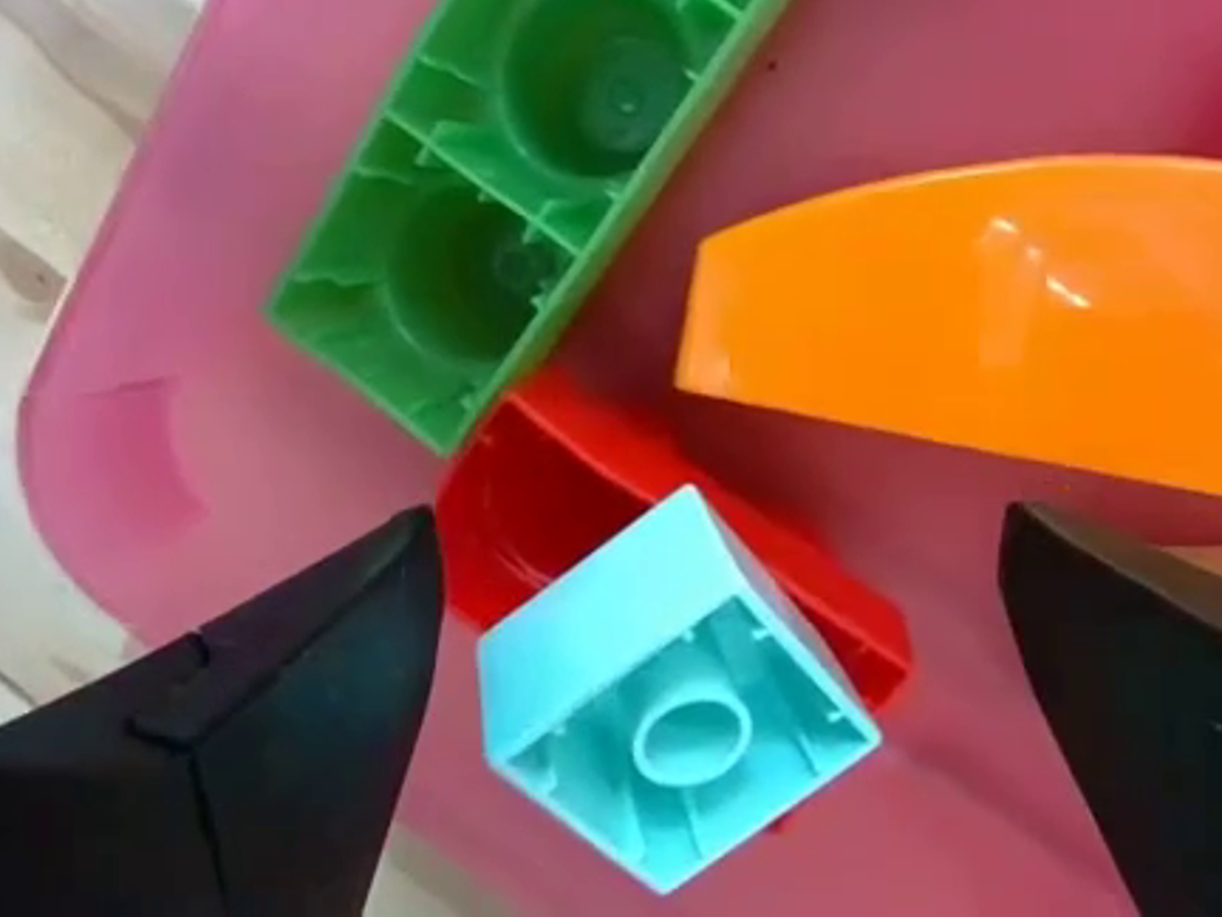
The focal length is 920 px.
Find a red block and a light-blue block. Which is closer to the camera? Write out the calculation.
Red block: pixel (536, 510), depth ≈ 12.2 cm
Light-blue block: pixel (677, 691), depth ≈ 9.2 cm
Depths: 9.2 < 12.2
Closer to the camera: light-blue block
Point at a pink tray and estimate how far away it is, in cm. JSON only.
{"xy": [182, 236], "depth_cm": 16.1}
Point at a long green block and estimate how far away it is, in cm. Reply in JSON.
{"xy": [550, 140], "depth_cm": 11.9}
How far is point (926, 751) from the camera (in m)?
0.159
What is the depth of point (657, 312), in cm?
14.8
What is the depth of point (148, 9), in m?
0.153
